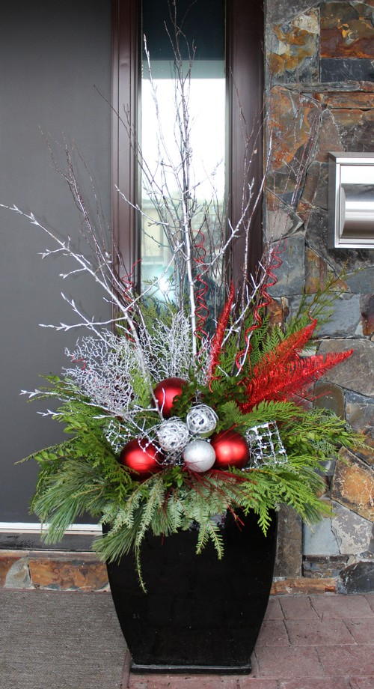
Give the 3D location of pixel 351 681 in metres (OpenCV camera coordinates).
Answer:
(0.52, 1.07, 2.02)

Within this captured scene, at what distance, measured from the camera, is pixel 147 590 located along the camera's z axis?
6.42 ft

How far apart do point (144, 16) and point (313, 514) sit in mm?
2225

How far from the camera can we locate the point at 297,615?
246 cm

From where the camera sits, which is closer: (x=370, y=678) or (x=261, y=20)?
(x=370, y=678)

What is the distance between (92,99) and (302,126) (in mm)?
956

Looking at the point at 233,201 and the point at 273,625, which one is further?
the point at 233,201

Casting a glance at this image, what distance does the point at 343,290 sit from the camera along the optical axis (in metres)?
2.58

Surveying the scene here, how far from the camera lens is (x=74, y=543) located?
275 cm

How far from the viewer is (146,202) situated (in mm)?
2832

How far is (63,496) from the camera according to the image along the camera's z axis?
1948 millimetres

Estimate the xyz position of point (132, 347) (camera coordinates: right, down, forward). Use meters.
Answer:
(-0.19, 0.01, 2.22)

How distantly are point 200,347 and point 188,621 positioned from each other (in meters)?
0.90

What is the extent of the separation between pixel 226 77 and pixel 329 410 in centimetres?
153

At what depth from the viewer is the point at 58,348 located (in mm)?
2896

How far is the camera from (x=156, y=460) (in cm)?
192

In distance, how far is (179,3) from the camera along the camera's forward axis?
284cm

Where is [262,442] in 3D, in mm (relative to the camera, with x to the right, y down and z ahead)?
(240, 314, 2033)

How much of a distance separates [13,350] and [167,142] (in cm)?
117

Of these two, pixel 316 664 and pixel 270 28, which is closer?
pixel 316 664

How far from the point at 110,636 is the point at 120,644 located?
0.06 metres
